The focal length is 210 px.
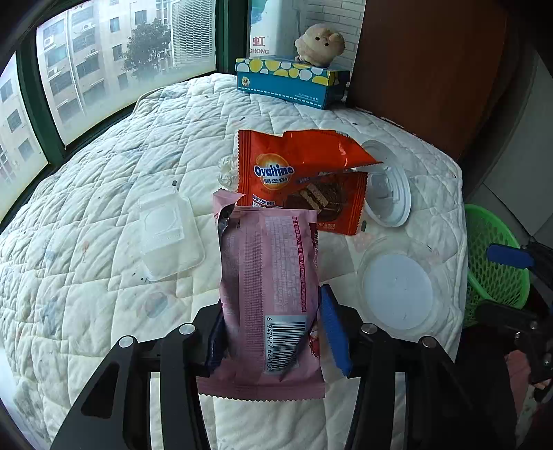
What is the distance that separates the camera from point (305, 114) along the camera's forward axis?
35.3 cm

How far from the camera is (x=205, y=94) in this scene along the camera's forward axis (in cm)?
41.6

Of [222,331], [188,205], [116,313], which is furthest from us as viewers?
[188,205]

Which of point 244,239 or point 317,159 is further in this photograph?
point 317,159

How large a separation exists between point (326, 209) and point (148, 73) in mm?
624

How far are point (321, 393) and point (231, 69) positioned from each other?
83.9cm

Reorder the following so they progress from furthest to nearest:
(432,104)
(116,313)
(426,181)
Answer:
(432,104)
(426,181)
(116,313)

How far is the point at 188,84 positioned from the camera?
450 millimetres

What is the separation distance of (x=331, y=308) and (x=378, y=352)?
0.114 feet

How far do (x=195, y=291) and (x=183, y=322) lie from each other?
1.09 inches

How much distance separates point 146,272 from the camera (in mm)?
164

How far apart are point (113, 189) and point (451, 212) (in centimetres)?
47.3

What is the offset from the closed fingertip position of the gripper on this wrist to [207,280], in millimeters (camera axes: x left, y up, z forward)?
(55, -2, 35)

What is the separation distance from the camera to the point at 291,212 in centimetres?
13.0

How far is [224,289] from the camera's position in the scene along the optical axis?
99mm

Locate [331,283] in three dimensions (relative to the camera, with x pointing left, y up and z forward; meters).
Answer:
(-0.046, -0.039, 0.168)

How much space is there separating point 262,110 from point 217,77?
1.002ft

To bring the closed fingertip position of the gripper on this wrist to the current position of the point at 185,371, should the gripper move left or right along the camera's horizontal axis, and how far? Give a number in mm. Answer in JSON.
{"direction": "left", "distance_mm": 29}

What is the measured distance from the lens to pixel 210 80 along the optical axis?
1.539ft

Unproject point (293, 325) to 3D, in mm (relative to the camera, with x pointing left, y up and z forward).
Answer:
(-8, -43, 97)

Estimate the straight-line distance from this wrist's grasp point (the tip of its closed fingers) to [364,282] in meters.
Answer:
0.087

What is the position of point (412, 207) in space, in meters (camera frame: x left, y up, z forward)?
(-0.171, 0.035, 0.225)

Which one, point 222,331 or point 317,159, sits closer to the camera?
point 222,331

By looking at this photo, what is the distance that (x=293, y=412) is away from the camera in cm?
10.9

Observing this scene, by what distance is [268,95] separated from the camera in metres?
0.399

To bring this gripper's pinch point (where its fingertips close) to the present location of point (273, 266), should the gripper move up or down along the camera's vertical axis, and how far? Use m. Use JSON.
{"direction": "up", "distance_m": 0.019}

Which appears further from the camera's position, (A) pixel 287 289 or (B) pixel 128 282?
(B) pixel 128 282
